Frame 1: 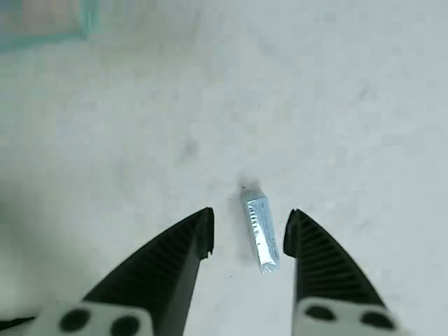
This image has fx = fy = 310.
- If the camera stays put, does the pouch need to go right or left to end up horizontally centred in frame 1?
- Right
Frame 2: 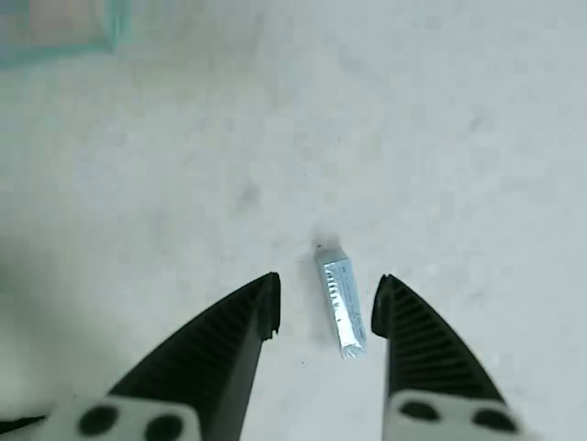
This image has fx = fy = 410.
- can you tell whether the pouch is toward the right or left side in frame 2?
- Left
